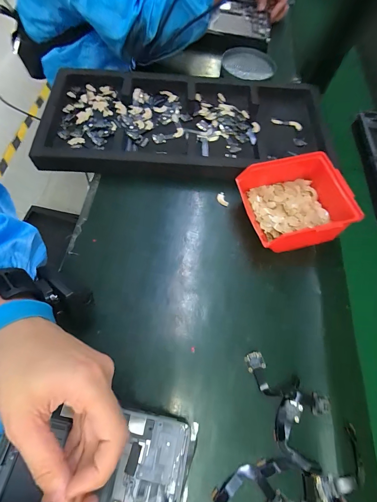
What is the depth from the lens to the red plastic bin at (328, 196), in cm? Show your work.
Edge pixels: (248, 217), (347, 184)
Physical size across the view ~ 15.0 cm
Size in pixels = sqrt((347 - 248)**2 + (217 - 184)**2) = 104 px
Focal length ~ 270 px
Distance from the camera = focal length * physical size / size in pixels = 270 * 15.0 / 104 = 38.9 cm
